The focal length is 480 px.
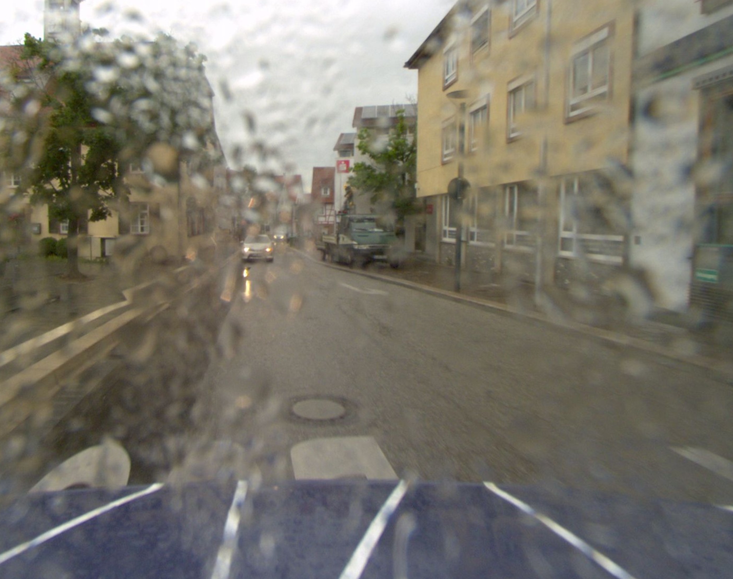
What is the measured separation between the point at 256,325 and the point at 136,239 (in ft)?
50.3

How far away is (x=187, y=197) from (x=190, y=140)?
10157mm

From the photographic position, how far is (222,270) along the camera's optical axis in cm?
2025

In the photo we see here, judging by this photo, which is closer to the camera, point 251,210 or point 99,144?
point 99,144

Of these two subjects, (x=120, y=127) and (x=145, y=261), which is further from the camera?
(x=145, y=261)

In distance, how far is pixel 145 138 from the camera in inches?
418

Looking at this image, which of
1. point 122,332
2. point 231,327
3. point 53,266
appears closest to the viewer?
point 122,332

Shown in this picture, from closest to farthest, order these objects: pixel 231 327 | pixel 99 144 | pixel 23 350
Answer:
pixel 23 350
pixel 231 327
pixel 99 144

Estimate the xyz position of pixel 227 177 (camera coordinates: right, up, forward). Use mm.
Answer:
(-22141, 16892, 68638)

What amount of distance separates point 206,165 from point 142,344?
8.92 meters

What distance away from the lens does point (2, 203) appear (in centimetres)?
1907

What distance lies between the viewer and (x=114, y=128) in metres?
11.1

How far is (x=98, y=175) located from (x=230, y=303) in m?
6.75

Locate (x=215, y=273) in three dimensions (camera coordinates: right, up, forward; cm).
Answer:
(-645, 59, 1860)

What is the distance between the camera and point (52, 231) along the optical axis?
19734 mm

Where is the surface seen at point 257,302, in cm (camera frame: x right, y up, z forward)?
(-284, -35, 1132)

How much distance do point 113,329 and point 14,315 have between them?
9.51 ft

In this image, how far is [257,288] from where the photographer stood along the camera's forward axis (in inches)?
555

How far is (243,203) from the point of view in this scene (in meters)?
64.2

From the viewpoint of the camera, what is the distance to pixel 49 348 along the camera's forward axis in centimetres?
570

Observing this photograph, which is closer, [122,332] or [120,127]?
[122,332]

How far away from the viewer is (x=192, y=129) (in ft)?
39.7

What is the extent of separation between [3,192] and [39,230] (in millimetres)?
2646
